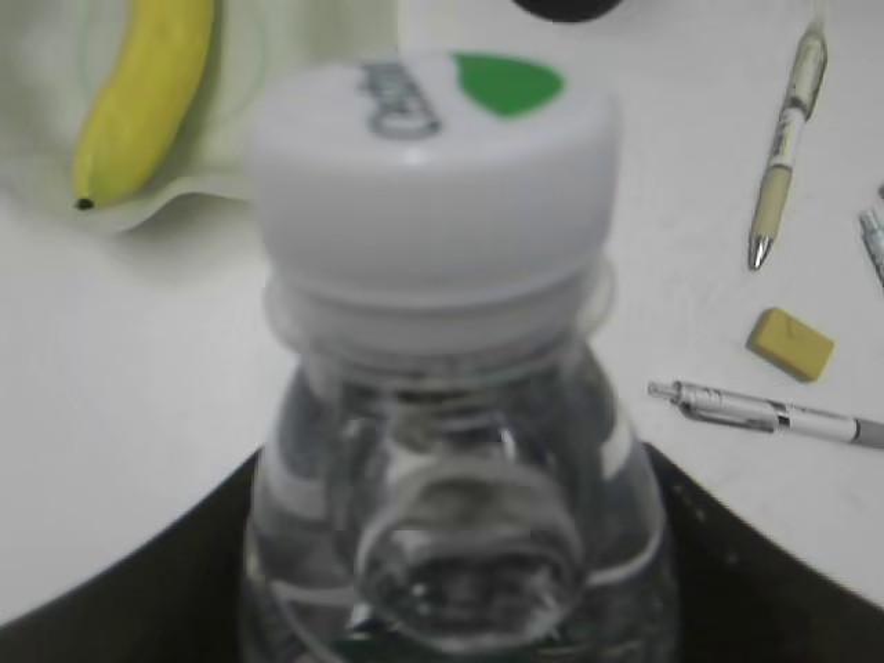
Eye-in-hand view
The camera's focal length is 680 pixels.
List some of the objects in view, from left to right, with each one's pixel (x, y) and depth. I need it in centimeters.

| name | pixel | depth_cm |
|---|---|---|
| white plate | [55, 55] | 33.3 |
| yellow banana | [134, 120] | 28.1 |
| white pen | [698, 402] | 30.9 |
| yellow eraser | [778, 337] | 31.6 |
| beige pen | [810, 61] | 35.3 |

